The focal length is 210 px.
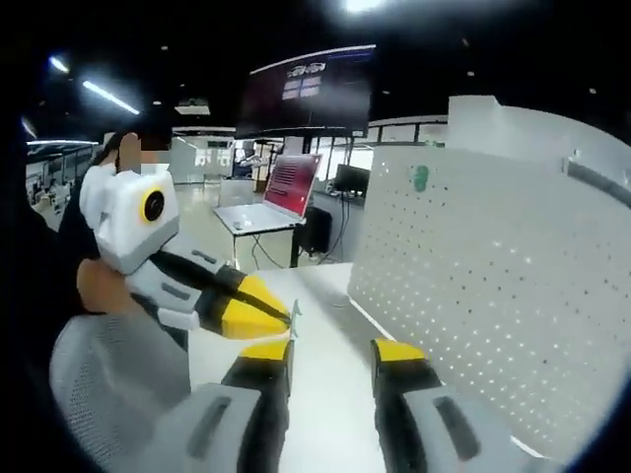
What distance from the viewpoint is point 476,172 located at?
22.5 centimetres

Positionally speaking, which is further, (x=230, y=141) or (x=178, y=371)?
(x=230, y=141)

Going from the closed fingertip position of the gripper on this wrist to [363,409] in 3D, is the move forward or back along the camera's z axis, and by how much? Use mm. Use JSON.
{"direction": "forward", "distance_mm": 101}

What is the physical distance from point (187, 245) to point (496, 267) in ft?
1.15

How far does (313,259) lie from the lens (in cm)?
265.1

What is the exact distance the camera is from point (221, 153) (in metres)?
4.84

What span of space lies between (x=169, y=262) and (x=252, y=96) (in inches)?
34.86

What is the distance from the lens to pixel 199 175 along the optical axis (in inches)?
184.69

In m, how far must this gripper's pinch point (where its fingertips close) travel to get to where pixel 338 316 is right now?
0.34

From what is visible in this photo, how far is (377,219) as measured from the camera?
41.7 centimetres

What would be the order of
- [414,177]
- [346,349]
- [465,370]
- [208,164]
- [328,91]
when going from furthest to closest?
[208,164]
[328,91]
[346,349]
[414,177]
[465,370]

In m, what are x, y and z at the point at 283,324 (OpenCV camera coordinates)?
(-0.032, 0.060, 0.141)

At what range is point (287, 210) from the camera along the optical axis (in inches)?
30.62

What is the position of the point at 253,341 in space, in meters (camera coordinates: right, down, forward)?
(-0.134, 0.183, 0.333)

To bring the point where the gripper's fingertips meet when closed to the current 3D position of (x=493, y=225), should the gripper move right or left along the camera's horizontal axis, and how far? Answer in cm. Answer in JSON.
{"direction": "right", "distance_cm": 20.8}

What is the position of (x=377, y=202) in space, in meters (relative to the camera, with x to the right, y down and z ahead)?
(0.102, -0.080, 0.415)

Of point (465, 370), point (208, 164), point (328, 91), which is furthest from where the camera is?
point (208, 164)

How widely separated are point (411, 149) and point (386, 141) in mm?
4486

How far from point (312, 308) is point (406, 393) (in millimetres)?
418

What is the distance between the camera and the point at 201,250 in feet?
0.51

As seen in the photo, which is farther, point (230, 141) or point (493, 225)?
point (230, 141)

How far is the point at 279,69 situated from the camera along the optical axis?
613 millimetres

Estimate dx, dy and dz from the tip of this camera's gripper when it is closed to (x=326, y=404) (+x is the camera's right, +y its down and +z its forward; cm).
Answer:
(-1.2, 18.0, 10.5)

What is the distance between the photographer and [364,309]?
46.1 cm

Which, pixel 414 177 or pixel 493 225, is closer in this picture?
pixel 493 225

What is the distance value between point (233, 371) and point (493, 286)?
298 mm

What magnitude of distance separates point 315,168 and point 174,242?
1.997ft
